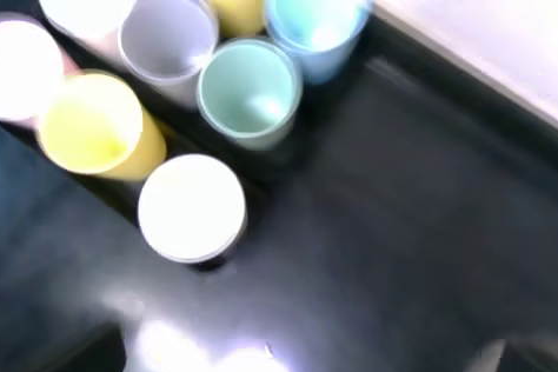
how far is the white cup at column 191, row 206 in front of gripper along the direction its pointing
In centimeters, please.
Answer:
Around 19 centimeters.
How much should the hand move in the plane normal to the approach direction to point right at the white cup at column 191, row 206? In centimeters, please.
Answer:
10 centimeters left / 6 centimeters down.
